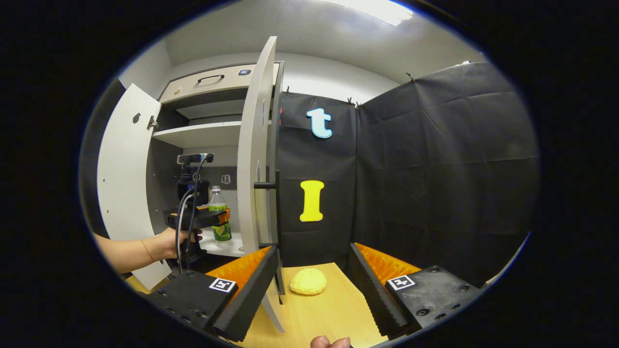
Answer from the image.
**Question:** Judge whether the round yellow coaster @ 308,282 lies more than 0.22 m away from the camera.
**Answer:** Yes.

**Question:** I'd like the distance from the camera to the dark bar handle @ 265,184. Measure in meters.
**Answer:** 0.185 m.

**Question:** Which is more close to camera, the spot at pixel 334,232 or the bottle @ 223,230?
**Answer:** The bottle @ 223,230.

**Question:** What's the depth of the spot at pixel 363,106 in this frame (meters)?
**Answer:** 1.186 m.

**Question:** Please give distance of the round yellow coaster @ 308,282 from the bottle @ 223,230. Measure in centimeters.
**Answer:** 44.8 cm.

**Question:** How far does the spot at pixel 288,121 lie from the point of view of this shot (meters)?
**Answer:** 1.071 m.

